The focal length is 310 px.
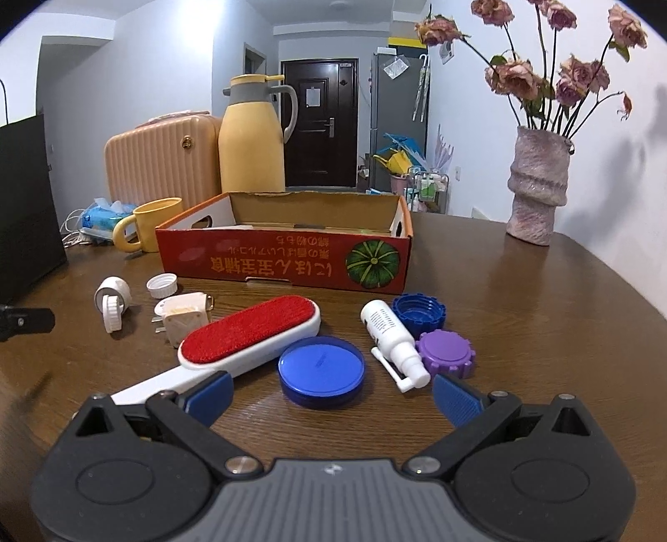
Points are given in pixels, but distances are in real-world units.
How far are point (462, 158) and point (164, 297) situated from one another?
1843 millimetres

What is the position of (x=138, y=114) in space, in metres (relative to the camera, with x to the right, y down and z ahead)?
(-1.975, -1.876, 2.235)

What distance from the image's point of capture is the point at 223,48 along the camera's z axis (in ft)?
6.931

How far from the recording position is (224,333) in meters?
0.238

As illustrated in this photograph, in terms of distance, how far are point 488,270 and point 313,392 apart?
0.337 m

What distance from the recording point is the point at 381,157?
104.48 inches

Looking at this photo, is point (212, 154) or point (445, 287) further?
point (212, 154)

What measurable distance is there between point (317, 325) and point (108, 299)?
0.225 meters

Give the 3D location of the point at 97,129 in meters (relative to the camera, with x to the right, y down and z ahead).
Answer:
(-2.637, -1.915, 2.280)

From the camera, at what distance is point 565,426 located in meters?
0.067

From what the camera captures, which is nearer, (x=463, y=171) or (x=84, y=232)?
(x=84, y=232)

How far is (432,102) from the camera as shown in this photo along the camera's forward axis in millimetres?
2270

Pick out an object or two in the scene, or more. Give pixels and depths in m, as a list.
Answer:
- green pumpkin (373, 264): 0.332 m
- red-faced lint brush (250, 331): 0.242 m
- round translucent blue lid (321, 371): 0.224 m
- deep blue notched cap (419, 313): 0.289 m
- purple notched cap (446, 352): 0.237 m
- small white spray bottle (389, 334): 0.245 m

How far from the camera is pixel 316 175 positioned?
4487 mm

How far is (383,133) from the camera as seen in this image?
2.669m

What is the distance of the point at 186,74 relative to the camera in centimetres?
205.1

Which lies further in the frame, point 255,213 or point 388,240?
point 255,213

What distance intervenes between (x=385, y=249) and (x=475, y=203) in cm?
139.6
